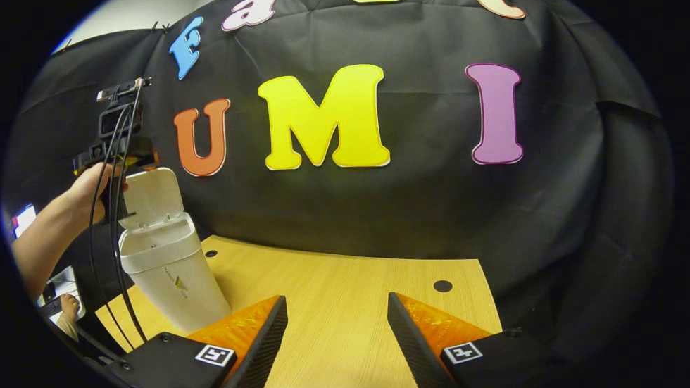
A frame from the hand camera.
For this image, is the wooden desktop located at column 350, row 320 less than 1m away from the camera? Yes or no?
yes
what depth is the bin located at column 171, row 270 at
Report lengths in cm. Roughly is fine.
31cm
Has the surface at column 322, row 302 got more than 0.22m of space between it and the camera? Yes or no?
yes
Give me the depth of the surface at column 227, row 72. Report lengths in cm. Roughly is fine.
58cm
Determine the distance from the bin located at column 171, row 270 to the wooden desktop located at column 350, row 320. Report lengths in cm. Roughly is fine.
41cm
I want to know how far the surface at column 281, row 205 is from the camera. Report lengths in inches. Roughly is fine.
27in
